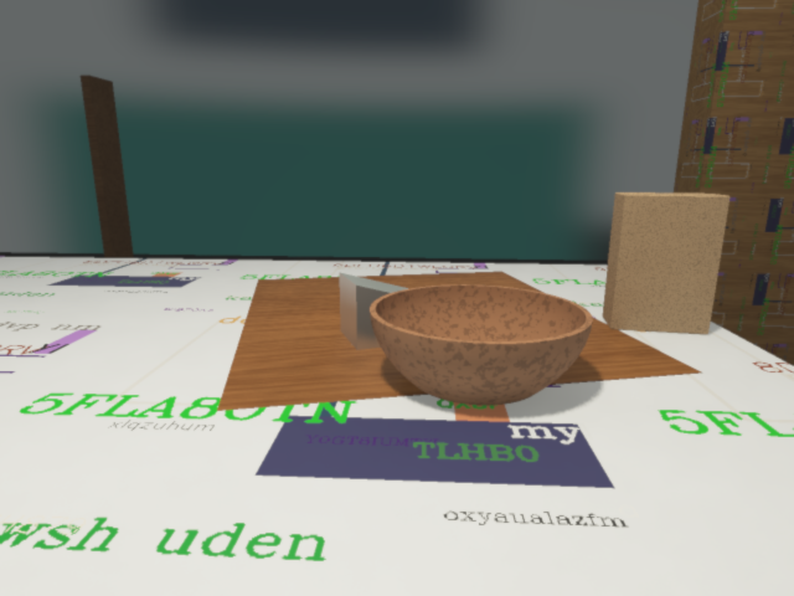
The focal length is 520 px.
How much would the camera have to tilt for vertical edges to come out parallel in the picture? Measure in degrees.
~14 deg

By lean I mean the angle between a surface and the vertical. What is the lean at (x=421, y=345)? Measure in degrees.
~8 deg

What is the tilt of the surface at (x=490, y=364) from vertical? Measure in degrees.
~17 deg

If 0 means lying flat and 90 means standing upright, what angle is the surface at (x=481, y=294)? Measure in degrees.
~81 deg

